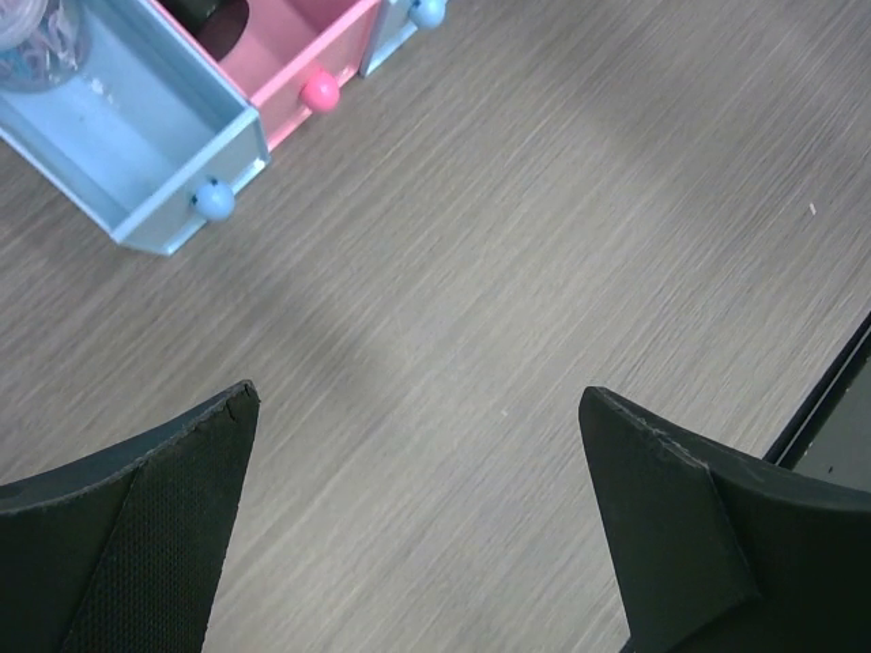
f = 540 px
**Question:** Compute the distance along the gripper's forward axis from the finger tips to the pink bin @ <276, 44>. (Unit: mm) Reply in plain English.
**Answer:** 216 mm in the pointing direction.

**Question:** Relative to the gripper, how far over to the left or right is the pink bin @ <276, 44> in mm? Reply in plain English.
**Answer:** 80 mm to the left, roughly.

